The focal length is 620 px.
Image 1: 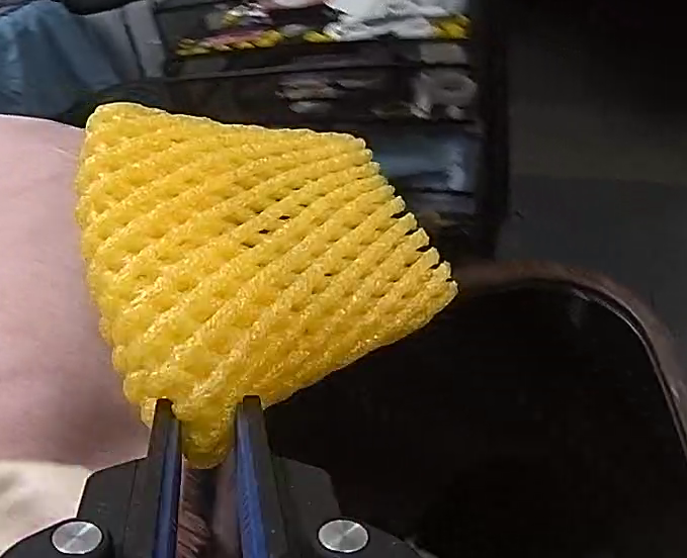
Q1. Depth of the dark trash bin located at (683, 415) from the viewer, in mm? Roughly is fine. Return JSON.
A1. {"value_mm": 241}

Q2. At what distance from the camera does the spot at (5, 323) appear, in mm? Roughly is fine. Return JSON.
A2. {"value_mm": 254}

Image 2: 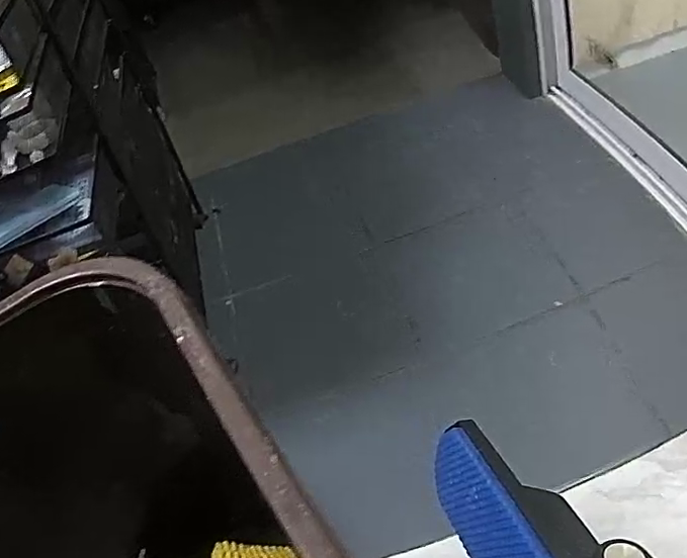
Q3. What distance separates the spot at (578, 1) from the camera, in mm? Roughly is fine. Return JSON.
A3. {"value_mm": 1249}

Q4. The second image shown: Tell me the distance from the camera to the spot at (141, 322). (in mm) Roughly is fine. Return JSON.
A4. {"value_mm": 306}

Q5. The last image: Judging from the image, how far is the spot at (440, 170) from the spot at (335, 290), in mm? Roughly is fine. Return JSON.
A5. {"value_mm": 396}

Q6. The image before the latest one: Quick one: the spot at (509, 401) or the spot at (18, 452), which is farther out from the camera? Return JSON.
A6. {"value": "spot at (509, 401)"}

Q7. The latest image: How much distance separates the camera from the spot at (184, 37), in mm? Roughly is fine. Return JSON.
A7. {"value_mm": 2378}

